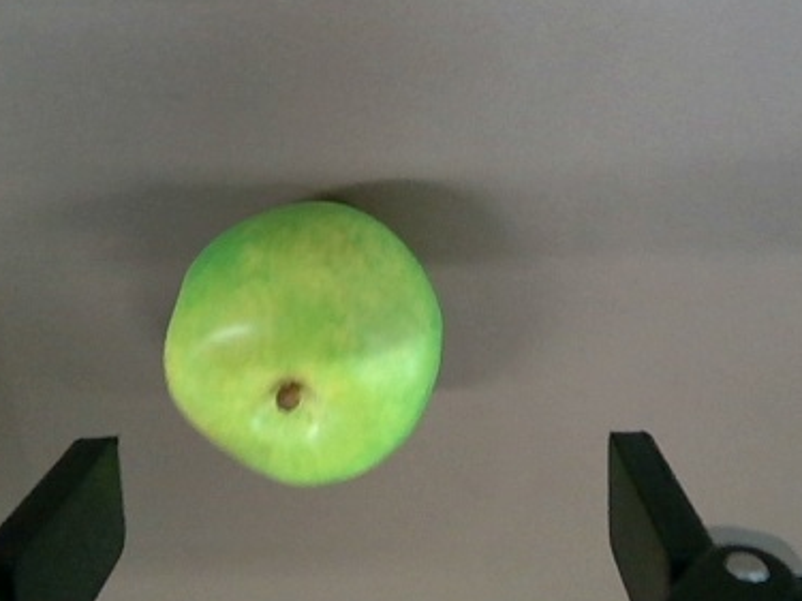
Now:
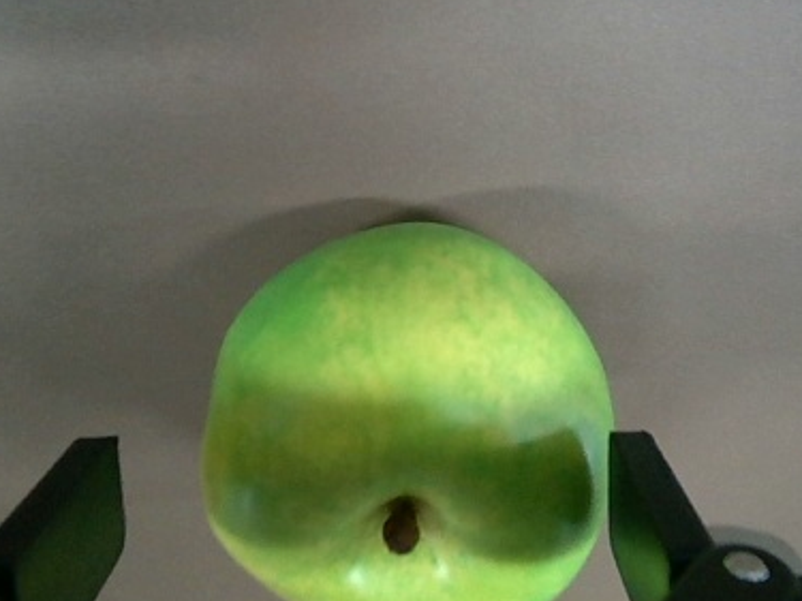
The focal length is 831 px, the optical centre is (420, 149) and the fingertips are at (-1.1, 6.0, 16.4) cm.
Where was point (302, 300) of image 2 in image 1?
[231, 249]
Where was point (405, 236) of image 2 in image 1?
[306, 209]
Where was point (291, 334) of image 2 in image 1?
[221, 269]
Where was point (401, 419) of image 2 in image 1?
[283, 325]
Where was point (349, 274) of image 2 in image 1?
[263, 233]
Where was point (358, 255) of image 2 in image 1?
[272, 220]
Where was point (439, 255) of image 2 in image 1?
[322, 223]
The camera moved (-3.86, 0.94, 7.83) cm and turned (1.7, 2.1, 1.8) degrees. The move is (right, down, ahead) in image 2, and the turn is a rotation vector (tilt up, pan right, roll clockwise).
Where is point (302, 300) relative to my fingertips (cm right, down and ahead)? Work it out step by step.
Match in image 1: (231, 249)
Lens distortion: small
Without the rotation = (231, 249) rotated by (-1.7, -2.1, -1.8) degrees = (202, 282)
Shift in x = 202 - 302 = -100 px
Pixels from centre = 202 - 420 = -218 px
Depth = (focal length · move right - pixels from centre · move ahead) / shift = (831 · (-3.86) - (-218) · 7.83) / (-100) = (-3207.66 - (-1706.94)) / (-100) = -1500.72 / (-100) = 15.0 cm
Right of the camera = (x - centre x) · depth / focal length = (302 - 420) · 15.0 / 831 = -2.1 cm
Down from the camera = (y - centre y) · depth / focal length = (300 - 149) · 15.0 / 831 = 2.7 cm
Offset = (right, down, depth) - fingertips = (-2.1, 2.7, 15.0) - (-1.1, 6.0, 16.4) = (-1.0, -3.3, -1.4) cm
Between the fingers? no
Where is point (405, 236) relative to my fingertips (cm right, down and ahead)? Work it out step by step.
Match in image 1: (306, 209)
Lens distortion: small
Without the rotation = (306, 209) rotated by (-1.7, -2.1, -1.8) degrees = (277, 238)
Shift in x = 277 - 405 = -128 px
Pixels from centre = 277 - 420 = -143 px
Depth = (focal length · move right - pixels from centre · move ahead) / shift = (831 · (-3.86) - (-143) · 7.83) / (-128) = (-3207.66 - (-1119.69)) / (-128) = -2087.97 / (-128) = 16.3 cm
Right of the camera = (x - centre x) · depth / focal length = (405 - 420) · 16.3 / 831 = -0.3 cm
Down from the camera = (y - centre y) · depth / focal length = (236 - 149) · 16.3 / 831 = 1.7 cm
Offset = (right, down, depth) - fingertips = (-0.3, 1.7, 16.3) - (-1.1, 6.0, 16.4) = (0.8, -4.3, -0.1) cm
Between the fingers? no
